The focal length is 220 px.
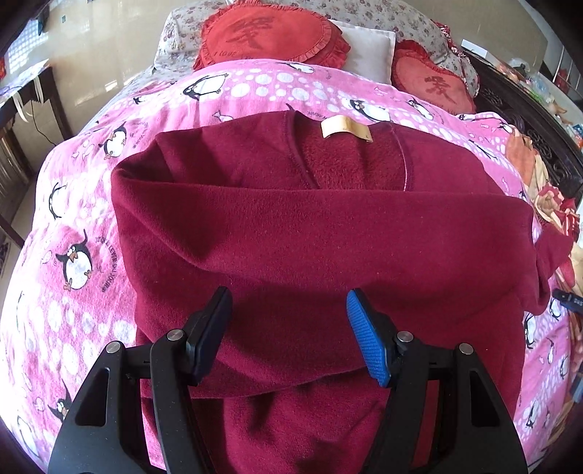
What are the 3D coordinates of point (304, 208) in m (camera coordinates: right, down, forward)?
(0.010, -0.018, 0.136)

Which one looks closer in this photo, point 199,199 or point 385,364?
point 385,364

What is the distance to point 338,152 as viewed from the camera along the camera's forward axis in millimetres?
165

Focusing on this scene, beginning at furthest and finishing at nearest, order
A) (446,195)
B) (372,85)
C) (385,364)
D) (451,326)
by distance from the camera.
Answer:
(372,85)
(446,195)
(451,326)
(385,364)

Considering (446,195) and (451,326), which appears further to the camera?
(446,195)

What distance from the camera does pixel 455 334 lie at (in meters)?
0.118

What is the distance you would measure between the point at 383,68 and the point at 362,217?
26.87 inches

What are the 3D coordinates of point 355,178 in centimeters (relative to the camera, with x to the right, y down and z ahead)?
(5.1, -4.6, 16.1)

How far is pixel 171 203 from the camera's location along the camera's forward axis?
123mm

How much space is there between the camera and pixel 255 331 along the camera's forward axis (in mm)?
114

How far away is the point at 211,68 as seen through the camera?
221 mm

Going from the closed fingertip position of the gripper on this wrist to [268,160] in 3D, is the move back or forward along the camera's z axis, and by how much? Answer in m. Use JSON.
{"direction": "forward", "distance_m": 0.026}

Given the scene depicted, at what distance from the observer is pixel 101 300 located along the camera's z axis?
0.391 feet

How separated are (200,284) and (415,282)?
0.136m

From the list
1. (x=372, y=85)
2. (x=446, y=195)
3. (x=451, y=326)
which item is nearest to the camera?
(x=451, y=326)

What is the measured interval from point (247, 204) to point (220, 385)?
0.107 m

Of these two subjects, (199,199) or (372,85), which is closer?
(199,199)

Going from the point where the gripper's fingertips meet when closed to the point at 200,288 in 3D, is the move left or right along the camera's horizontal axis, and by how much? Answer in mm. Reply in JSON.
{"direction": "left", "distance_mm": 50}

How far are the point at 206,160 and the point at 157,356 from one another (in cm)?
13.1

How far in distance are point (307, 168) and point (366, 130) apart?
0.246 ft

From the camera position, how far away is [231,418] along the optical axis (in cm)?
9.6

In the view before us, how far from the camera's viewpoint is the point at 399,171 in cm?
16.7

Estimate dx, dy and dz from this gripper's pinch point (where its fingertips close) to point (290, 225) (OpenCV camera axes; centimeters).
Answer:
(0.2, -4.2, 0.2)

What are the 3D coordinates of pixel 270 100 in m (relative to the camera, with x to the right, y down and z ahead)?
(-0.017, -0.135, 0.190)

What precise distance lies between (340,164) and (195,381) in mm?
164

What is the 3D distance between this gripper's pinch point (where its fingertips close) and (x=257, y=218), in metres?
0.050

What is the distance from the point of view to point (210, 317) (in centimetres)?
8.6
